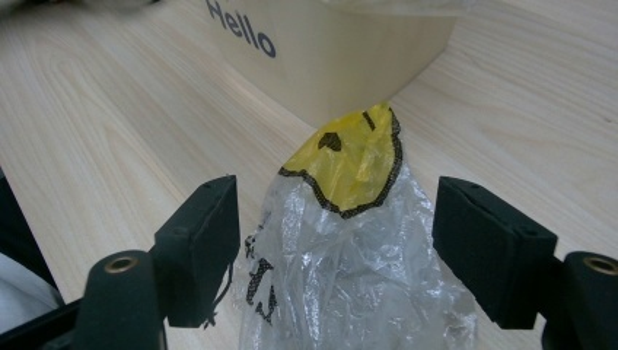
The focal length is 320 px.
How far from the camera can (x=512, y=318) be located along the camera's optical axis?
70 mm

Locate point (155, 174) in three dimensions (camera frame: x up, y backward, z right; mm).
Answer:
(0, -202, -98)

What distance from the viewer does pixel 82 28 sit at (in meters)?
0.295

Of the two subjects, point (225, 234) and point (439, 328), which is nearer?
point (225, 234)

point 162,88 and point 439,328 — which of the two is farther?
point 162,88

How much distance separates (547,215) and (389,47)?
0.124 meters

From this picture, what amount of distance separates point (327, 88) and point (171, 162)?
112mm

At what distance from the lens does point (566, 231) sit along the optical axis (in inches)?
6.43

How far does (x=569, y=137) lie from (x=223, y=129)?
21.9 centimetres

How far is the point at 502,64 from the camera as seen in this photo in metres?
0.229

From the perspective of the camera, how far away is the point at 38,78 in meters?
0.262

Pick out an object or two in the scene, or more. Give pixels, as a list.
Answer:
- crumpled plastic bag (350,248)

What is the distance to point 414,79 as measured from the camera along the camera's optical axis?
0.747 feet

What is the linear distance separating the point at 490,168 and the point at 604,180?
0.196 ft

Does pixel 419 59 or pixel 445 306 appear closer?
pixel 445 306

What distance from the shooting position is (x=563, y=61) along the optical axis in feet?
0.741

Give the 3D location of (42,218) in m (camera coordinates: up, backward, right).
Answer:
(-0.026, -0.192, -0.162)

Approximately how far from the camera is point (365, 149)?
141mm
